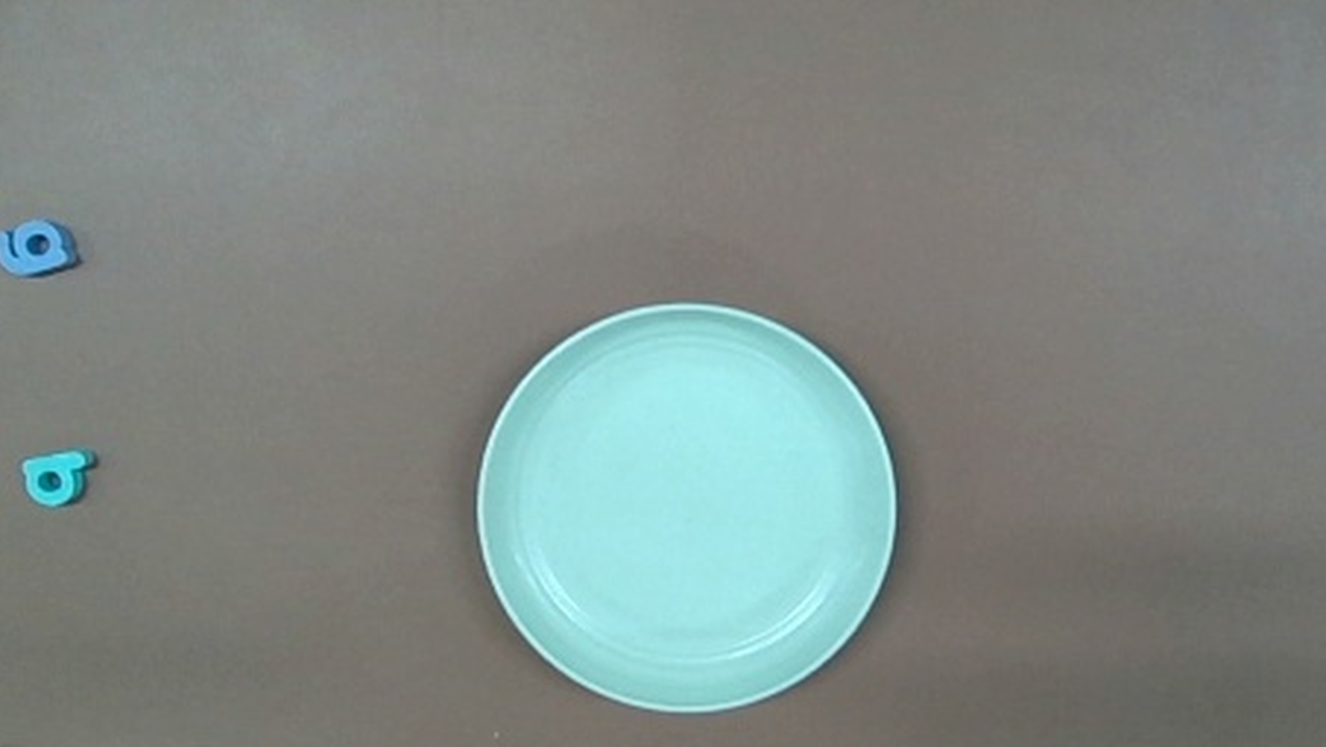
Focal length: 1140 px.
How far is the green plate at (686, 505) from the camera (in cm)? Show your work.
Actual size ≈ 19.9 cm
Opposite edges: (478, 508), (894, 508)
Size in pixels = 894 - 478 = 416 px
Distance from the camera = focal length × actual size / size in pixels = 1140 × 19.9 / 416 = 54.5 cm
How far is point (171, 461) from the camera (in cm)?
56.3
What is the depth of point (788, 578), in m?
0.56
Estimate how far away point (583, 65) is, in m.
0.53
